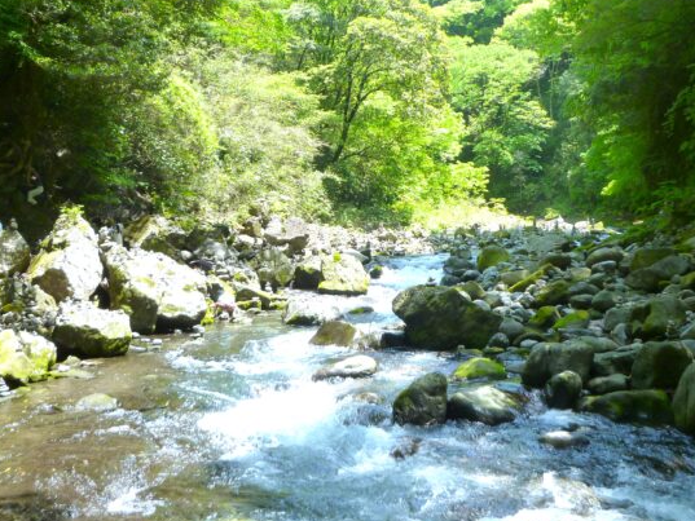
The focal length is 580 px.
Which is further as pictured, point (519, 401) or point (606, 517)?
point (519, 401)

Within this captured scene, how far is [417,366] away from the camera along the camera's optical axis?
684cm

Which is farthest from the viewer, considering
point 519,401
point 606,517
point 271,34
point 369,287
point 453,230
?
point 453,230

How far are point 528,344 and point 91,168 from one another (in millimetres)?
8326

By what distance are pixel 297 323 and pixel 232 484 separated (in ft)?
17.4

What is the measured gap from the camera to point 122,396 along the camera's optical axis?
5.93 m

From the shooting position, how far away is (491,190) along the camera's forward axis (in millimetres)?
32892

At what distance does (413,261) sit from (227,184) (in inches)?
210

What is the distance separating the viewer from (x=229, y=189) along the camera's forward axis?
1446cm

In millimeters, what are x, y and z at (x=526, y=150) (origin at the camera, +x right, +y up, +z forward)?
(9886, 6095, 32135)

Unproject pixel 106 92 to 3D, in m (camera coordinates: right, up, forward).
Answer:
(-3.89, 2.72, 9.26)

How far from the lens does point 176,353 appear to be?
25.2ft

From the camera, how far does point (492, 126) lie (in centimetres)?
3283

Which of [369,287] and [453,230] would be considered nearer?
[369,287]

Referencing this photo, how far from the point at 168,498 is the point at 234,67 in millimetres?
14848

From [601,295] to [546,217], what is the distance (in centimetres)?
2290

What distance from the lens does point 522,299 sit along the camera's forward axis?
8.64 m

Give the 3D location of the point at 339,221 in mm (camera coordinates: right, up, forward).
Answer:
(-267, 1334, 19838)

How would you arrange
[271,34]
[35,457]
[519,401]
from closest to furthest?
[35,457], [519,401], [271,34]

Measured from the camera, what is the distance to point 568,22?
33.1 feet

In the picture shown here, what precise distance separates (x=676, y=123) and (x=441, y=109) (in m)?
13.6

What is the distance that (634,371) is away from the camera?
17.1 feet

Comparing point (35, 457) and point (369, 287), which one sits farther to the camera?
point (369, 287)
